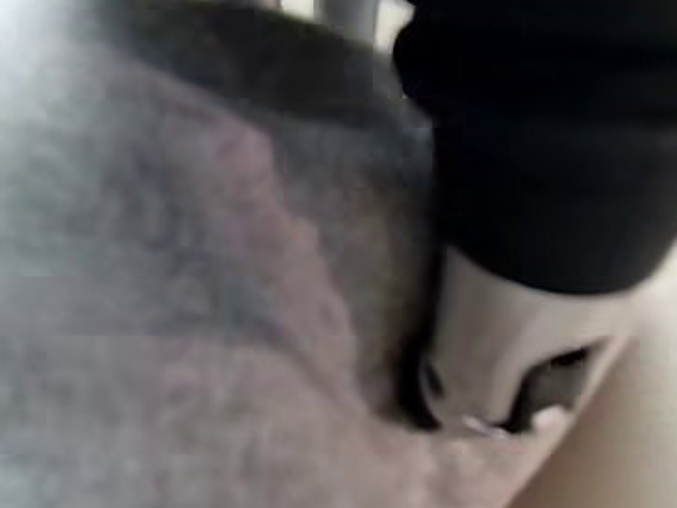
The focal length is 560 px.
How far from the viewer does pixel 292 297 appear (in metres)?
0.09

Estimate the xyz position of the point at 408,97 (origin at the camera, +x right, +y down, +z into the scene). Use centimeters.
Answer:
(0.9, -2.0, 7.1)

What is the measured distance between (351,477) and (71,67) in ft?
0.24

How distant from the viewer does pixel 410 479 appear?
0.09 meters

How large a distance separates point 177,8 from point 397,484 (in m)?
0.09

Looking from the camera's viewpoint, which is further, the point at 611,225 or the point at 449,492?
the point at 449,492

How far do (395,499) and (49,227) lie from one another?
65mm

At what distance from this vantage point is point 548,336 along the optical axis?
0.08 meters

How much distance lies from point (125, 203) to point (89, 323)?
19 mm

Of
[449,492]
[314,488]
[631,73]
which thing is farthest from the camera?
[449,492]

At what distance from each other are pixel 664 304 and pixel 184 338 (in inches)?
3.45

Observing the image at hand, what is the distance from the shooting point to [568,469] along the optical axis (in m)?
0.11

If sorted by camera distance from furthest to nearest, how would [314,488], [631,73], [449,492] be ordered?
1. [449,492]
2. [314,488]
3. [631,73]

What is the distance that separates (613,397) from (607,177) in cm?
6.4

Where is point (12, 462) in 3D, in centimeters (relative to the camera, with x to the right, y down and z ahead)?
(-3.9, 2.5, 6.6)

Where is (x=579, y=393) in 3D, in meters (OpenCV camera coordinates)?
(0.035, 0.020, 0.087)

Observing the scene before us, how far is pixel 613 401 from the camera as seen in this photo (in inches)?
4.29

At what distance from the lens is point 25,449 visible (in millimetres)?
67

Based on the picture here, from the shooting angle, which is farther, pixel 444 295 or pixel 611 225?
pixel 444 295

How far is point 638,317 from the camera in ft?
0.36

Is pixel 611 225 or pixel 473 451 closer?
pixel 611 225

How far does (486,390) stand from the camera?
8.7 cm

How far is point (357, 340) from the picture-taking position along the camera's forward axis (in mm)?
91
